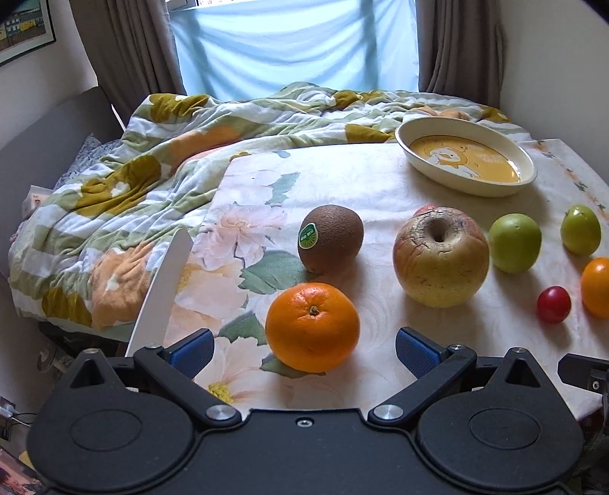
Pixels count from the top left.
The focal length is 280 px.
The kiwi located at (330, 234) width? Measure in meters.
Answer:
Approx. 0.048m
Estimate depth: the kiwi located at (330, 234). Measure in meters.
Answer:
Approx. 0.206m
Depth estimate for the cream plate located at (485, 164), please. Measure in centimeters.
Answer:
Approx. 30.8cm
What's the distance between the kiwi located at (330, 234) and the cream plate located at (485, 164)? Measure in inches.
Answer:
Approx. 10.7in
